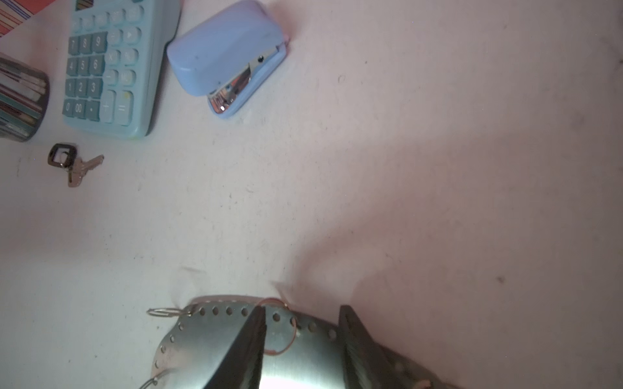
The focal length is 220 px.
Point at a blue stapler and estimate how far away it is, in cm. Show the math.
Pixel: (228, 54)
Edge pixels: (186, 91), (274, 21)
Size in the image = √((274 - 186)² + (91 - 21)²) = 112 px
Actual size ≈ 5.9 cm
Depth = focal length · actual size / size in the image = 220 · 5.9 / 112 = 11.6 cm
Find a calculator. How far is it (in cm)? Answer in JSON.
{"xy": [122, 31], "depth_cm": 16.2}
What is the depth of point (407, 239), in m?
0.095
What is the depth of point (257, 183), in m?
0.125
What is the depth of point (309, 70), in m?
0.120
